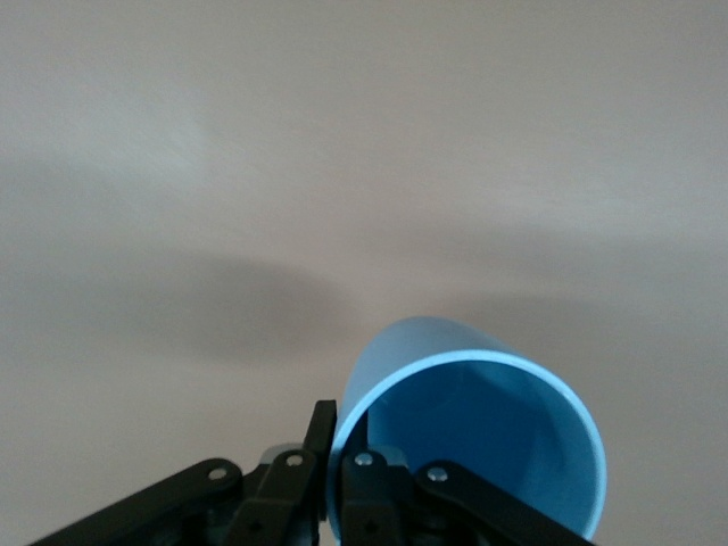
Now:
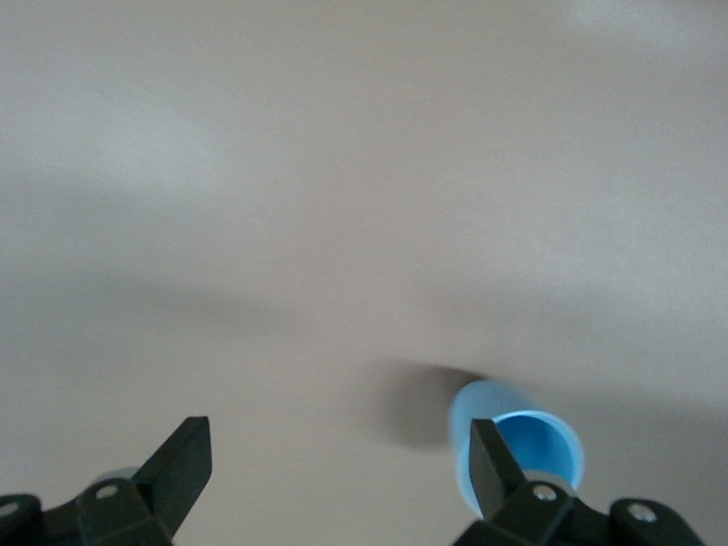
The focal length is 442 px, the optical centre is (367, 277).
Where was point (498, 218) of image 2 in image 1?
[671, 234]
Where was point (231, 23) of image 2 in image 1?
[362, 27]
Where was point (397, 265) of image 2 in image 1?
[560, 295]
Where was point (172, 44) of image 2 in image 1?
[292, 59]
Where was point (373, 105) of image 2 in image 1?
[532, 115]
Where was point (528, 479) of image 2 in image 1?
on the gripper
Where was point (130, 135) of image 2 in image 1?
[248, 172]
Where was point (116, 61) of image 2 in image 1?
[226, 85]
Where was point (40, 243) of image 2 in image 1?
[151, 306]
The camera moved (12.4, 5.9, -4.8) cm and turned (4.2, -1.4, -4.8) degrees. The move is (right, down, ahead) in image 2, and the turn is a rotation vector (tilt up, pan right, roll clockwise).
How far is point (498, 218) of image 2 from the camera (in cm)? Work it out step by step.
In image 1: (671, 234)
Lens distortion: small
With the camera's turn undone = (671, 234) rotated by (-4.2, 1.4, 4.8) degrees = (688, 292)
Shift in x = 688 − 498 = 190 px
Pixels from centre = 688 − 367 = 321 px
Depth = (focal length × move right − pixels from centre × move ahead) / shift = (442 × 12.4 − 321 × (-4.8)) / 190 = (5480.8 − (-1540.8)) / 190 = 7021.6 / 190 = 37.0 cm
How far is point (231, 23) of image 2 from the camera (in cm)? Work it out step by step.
In image 1: (362, 27)
Lens distortion: small
With the camera's turn undone = (362, 27) rotated by (-4.2, 1.4, 4.8) degrees = (392, 69)
Shift in x = 392 − 231 = 161 px
Pixels from centre = 392 − 367 = 25 px
Depth = (focal length × move right − pixels from centre × move ahead) / shift = (442 × 12.4 − 25 × (-4.8)) / 161 = (5480.8 − (-120)) / 161 = 5600.8 / 161 = 34.8 cm
